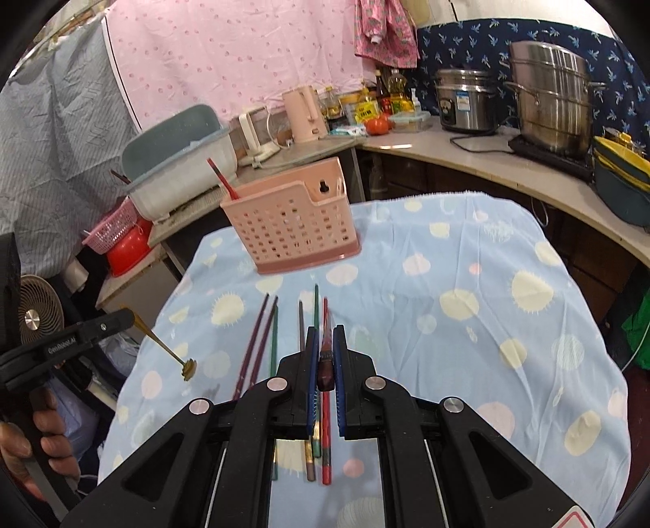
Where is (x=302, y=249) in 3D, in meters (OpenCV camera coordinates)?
(-0.038, -0.038, 0.399)

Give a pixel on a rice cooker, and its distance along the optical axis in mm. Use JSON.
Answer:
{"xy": [467, 102], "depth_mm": 633}

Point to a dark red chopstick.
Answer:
(325,366)

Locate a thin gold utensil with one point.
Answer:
(162, 343)

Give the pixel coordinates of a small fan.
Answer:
(36,317)

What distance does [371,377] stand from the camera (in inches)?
2.96

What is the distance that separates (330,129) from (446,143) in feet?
1.83

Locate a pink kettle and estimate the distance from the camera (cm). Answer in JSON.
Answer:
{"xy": [304, 114], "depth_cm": 87.0}

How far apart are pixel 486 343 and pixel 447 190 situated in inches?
25.07

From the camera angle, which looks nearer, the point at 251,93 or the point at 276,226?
the point at 276,226

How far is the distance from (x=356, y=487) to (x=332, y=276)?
286 mm

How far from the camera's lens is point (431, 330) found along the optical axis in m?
0.27

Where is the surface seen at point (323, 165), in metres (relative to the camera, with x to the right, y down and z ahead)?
(-0.005, -0.167, 0.364)

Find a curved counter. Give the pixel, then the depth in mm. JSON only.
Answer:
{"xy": [467, 159], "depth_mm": 557}

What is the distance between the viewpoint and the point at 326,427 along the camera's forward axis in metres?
0.22

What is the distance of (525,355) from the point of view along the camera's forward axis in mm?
196

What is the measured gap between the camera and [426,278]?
1.073 feet

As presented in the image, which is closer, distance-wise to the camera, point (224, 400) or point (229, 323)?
point (224, 400)

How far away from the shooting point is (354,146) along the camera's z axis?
85.4 cm

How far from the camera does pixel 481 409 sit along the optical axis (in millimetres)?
183

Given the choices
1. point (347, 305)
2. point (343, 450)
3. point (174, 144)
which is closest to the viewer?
point (343, 450)

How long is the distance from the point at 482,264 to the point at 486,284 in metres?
0.04

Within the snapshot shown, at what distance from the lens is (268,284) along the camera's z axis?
0.41 m
